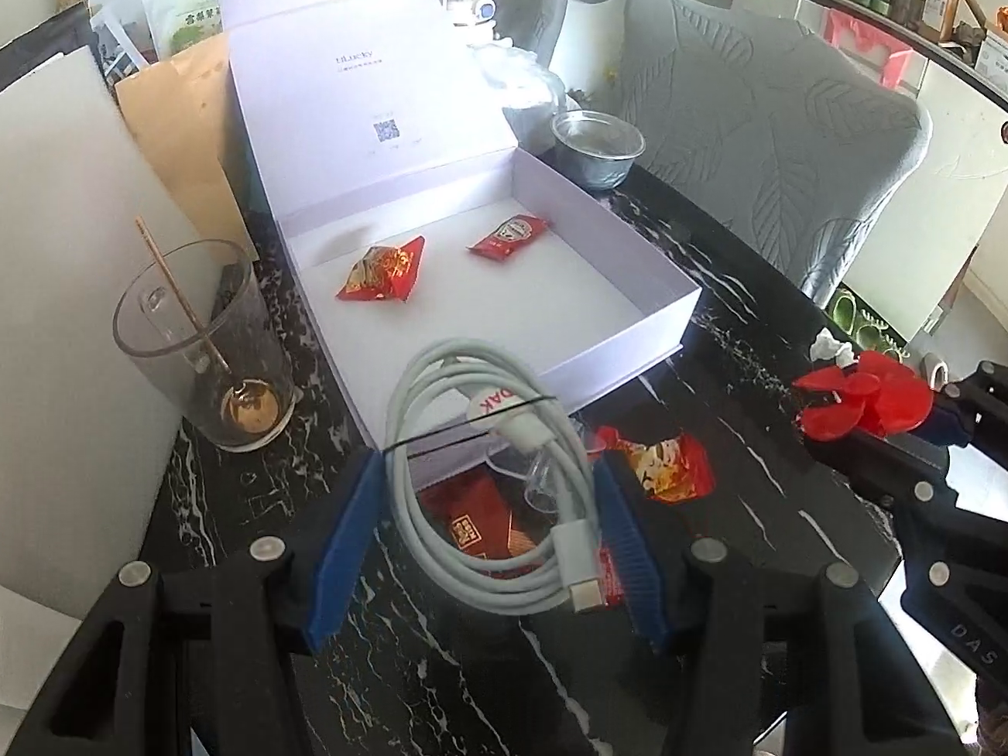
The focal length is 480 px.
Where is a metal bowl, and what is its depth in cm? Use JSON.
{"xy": [590, 135], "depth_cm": 49.3}
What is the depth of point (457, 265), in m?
0.380
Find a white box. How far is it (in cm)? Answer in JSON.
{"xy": [336, 56], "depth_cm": 36.9}
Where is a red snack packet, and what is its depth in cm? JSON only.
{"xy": [388, 272], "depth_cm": 32.6}
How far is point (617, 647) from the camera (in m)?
0.196
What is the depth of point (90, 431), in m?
0.194
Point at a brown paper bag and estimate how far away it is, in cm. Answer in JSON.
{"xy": [177, 104], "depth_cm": 26.7}
